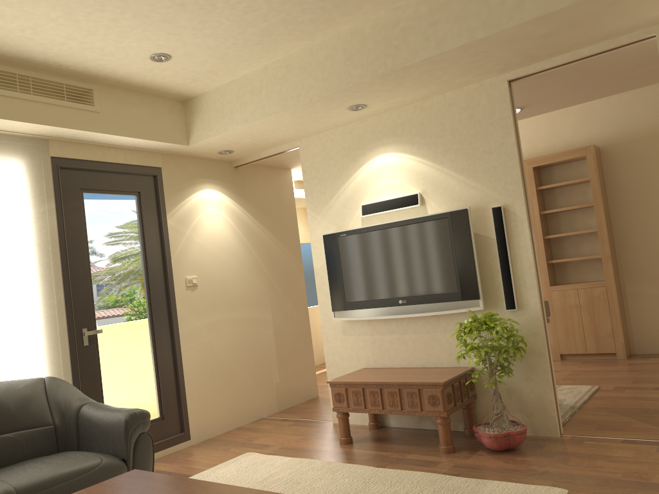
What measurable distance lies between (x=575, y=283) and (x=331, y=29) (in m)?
4.43

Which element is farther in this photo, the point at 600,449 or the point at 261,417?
the point at 261,417

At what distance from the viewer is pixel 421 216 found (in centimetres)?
443

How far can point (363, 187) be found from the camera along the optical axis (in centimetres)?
487

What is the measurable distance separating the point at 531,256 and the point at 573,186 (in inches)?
132

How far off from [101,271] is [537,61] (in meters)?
3.64

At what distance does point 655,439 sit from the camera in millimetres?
3681

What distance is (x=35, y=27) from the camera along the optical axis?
11.2 ft

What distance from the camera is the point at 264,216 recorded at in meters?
6.12

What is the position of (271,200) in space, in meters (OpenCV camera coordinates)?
(-0.64, -0.51, 6.23)

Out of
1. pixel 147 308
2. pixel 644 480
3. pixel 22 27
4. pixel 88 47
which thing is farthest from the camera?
pixel 147 308

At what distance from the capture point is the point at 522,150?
23.9 feet

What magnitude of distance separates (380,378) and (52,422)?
2.26 metres

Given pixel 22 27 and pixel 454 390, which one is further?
pixel 454 390

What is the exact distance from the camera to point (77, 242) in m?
4.41

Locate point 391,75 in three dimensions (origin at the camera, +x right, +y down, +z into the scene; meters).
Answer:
(0.42, -1.16, 3.86)

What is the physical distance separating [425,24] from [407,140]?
1.13m

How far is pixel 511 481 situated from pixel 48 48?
3934mm

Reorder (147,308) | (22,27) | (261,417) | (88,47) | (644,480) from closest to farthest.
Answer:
(644,480)
(22,27)
(88,47)
(147,308)
(261,417)

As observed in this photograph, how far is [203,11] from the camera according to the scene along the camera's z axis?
11.4ft

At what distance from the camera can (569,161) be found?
6850 millimetres

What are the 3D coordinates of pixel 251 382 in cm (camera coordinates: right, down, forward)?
(-77, 134, 564)
